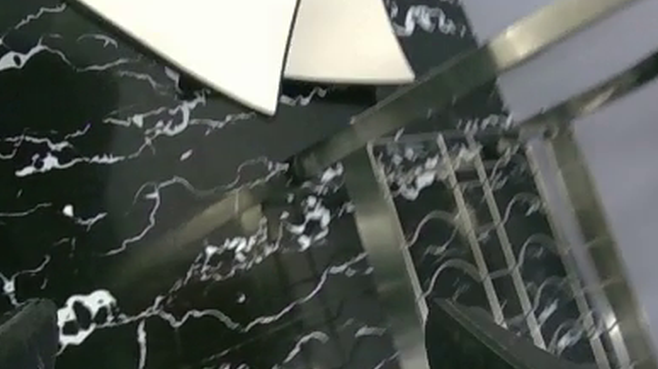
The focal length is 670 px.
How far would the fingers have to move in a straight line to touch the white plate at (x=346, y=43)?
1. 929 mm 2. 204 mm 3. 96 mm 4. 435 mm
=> 4.
